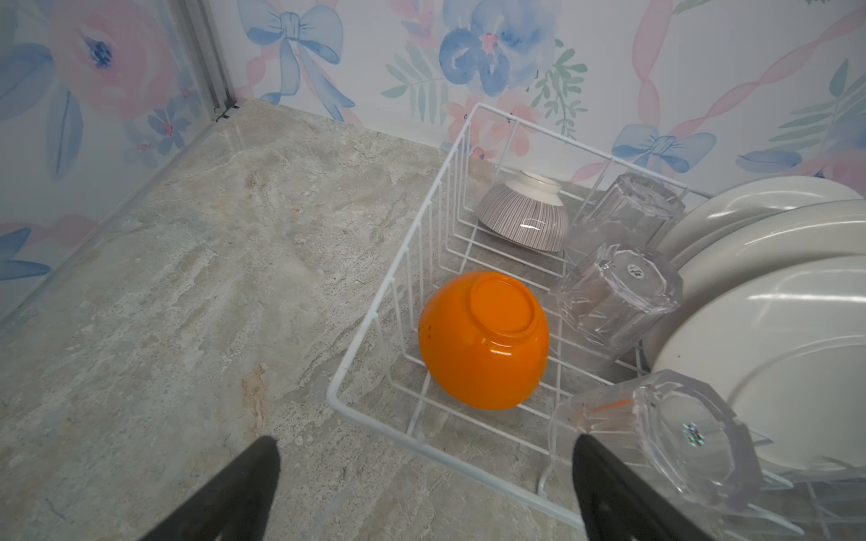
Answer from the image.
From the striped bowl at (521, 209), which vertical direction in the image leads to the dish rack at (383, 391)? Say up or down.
Down
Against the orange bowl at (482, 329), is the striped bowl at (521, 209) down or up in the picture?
Up
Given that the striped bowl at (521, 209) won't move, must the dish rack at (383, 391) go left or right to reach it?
Right
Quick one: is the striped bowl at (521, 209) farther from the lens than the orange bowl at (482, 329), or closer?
Farther
